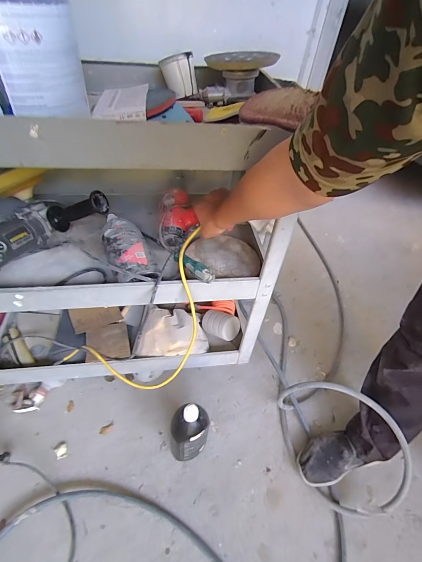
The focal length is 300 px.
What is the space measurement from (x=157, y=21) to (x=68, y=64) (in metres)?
0.468

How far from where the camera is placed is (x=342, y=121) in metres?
0.224

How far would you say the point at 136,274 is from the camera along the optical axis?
1.955 feet

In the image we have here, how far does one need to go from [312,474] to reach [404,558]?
0.816 ft

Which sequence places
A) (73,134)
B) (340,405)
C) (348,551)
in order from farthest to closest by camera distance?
(340,405)
(348,551)
(73,134)

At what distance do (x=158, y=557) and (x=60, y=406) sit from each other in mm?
440

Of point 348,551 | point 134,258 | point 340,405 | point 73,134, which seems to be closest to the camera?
point 73,134

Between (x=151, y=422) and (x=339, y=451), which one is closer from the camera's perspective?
(x=339, y=451)

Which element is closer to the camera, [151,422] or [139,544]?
[139,544]

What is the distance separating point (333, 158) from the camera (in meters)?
0.247

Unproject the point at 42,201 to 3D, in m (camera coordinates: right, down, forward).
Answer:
(-0.407, -0.192, 0.714)

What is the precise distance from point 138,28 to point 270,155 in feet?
2.283

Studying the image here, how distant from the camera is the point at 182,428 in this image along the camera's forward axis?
0.658 metres

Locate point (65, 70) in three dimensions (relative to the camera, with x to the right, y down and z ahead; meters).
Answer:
(-0.199, -0.288, 0.403)

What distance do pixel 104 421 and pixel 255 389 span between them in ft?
1.464

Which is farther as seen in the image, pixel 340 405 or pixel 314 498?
pixel 340 405

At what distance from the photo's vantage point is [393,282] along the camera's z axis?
4.022ft

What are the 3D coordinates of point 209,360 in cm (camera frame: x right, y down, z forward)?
(-0.5, 22.4, 84.0)

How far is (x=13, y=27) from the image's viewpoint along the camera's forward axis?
0.345m

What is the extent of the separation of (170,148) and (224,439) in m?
0.744

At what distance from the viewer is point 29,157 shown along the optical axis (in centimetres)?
39.1

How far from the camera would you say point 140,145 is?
0.395 meters

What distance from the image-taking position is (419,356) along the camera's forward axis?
58.9cm
